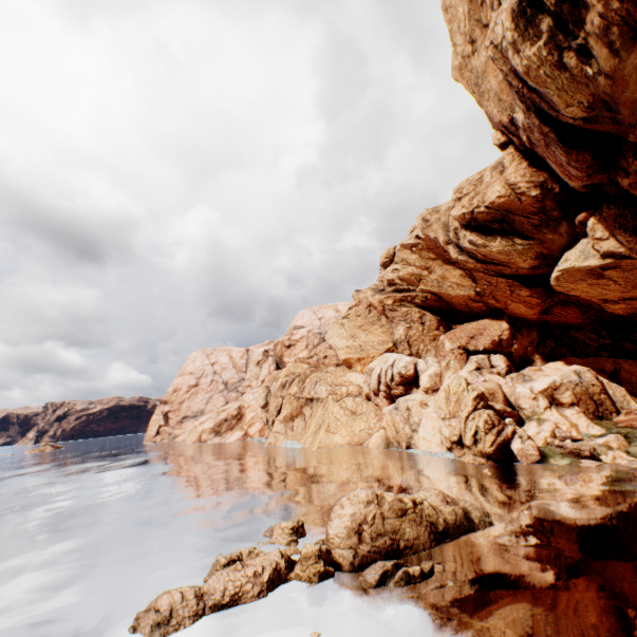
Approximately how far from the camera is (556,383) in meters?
35.7

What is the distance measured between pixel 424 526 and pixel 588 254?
2908 centimetres

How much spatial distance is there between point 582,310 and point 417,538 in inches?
1571

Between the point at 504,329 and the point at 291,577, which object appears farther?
the point at 504,329

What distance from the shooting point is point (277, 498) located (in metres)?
26.1

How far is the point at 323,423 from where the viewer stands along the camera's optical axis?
55.0 meters

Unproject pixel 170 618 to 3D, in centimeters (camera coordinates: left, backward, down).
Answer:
(507, -1144, 1032)

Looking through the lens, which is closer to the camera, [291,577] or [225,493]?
[291,577]

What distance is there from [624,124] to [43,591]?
38.6 meters

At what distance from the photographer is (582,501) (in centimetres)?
1970

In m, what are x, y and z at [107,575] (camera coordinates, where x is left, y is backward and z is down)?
(9.85, -15.62, 12.02)

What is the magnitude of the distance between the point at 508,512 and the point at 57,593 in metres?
22.4

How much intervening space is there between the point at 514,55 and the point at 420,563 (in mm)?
27072

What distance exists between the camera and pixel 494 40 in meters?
21.1

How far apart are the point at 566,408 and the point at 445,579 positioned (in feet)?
99.0

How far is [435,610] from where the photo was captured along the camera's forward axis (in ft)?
36.2

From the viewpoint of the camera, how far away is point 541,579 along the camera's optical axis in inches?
483

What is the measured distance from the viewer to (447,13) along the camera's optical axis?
33.5 m

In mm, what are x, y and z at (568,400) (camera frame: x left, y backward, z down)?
(-25837, -34544, 8550)

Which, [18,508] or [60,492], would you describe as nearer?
[18,508]

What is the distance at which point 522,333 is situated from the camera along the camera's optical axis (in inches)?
1867

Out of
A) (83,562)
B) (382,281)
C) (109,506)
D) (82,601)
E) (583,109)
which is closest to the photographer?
(82,601)

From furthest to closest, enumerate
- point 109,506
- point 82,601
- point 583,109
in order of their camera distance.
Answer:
point 109,506
point 583,109
point 82,601
